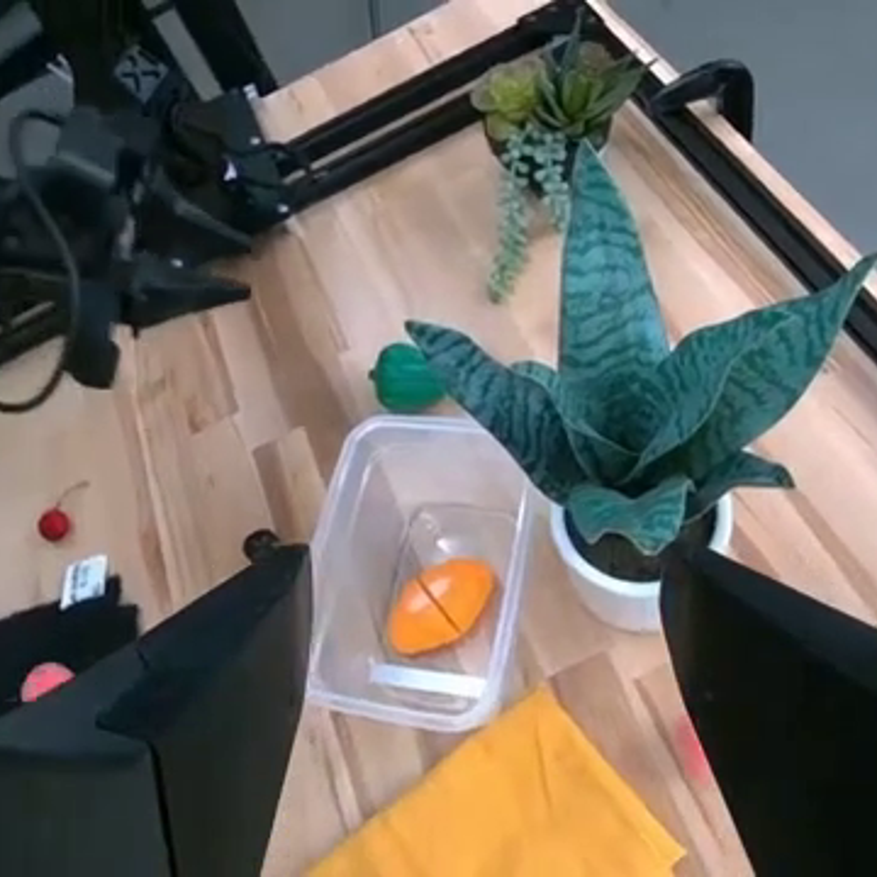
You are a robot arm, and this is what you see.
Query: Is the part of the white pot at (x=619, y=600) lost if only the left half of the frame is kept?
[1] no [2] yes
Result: 2
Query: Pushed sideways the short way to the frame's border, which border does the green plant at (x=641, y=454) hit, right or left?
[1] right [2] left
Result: 1
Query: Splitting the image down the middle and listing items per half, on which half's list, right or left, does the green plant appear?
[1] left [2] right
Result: 2
